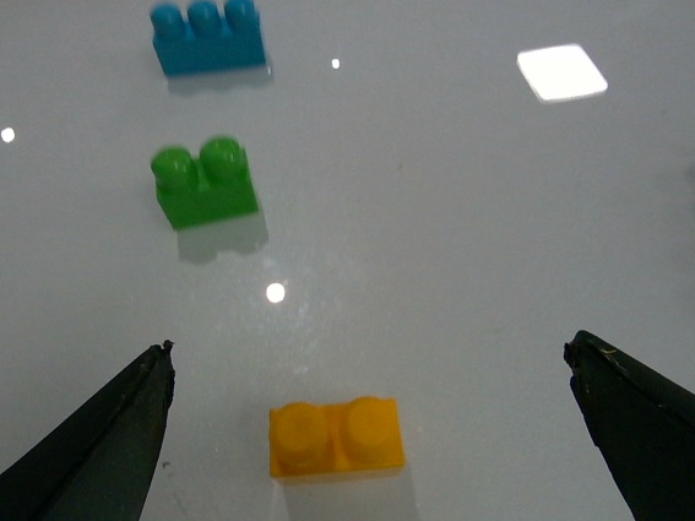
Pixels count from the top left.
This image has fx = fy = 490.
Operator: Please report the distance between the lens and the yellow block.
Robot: 22.1 cm
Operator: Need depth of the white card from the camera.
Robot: 42.4 cm
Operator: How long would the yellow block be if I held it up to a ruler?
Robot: 5.8 cm
